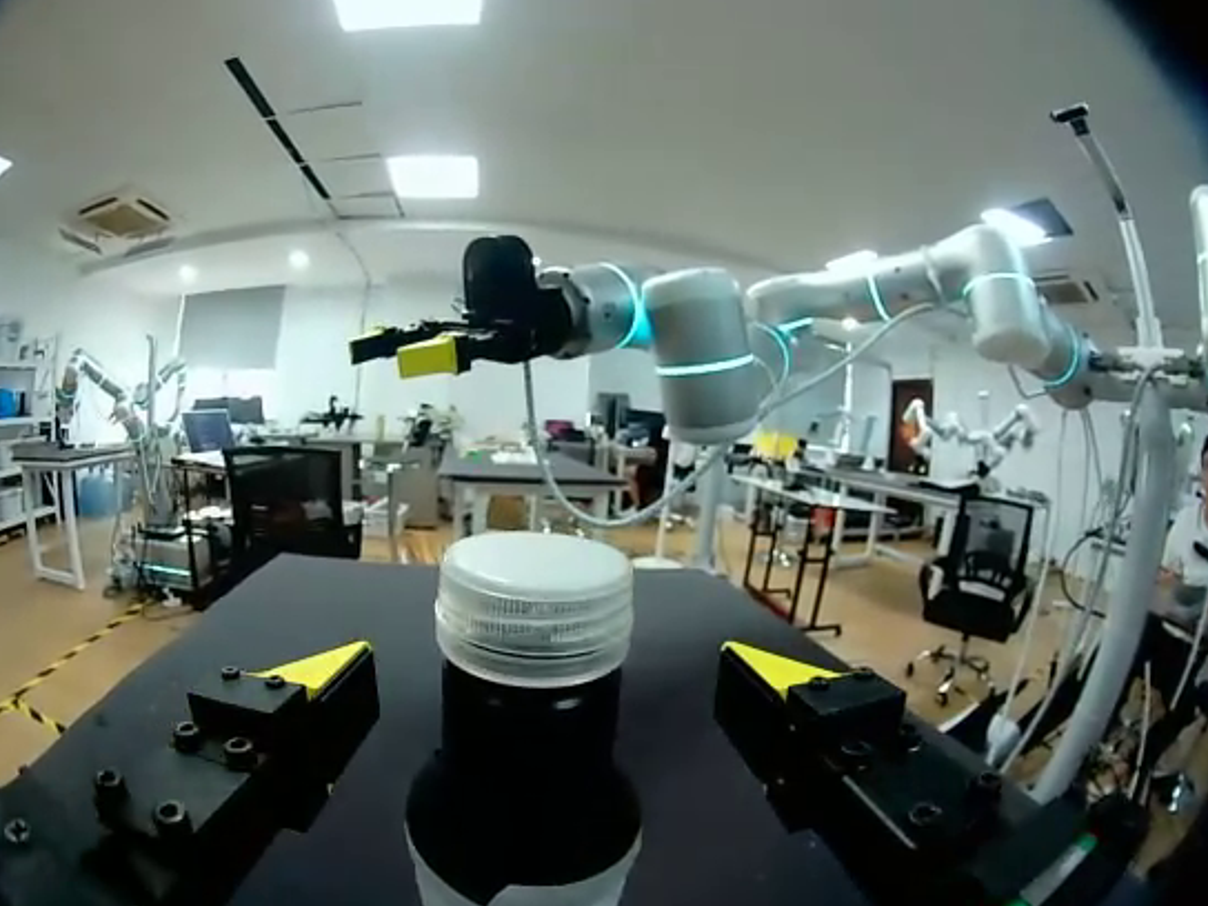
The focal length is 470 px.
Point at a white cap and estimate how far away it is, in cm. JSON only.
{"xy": [534, 609], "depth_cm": 7.4}
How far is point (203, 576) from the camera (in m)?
1.835
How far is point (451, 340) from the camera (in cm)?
31.0
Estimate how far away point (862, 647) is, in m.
2.012
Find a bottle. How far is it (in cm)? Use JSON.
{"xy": [525, 811], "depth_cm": 7.7}
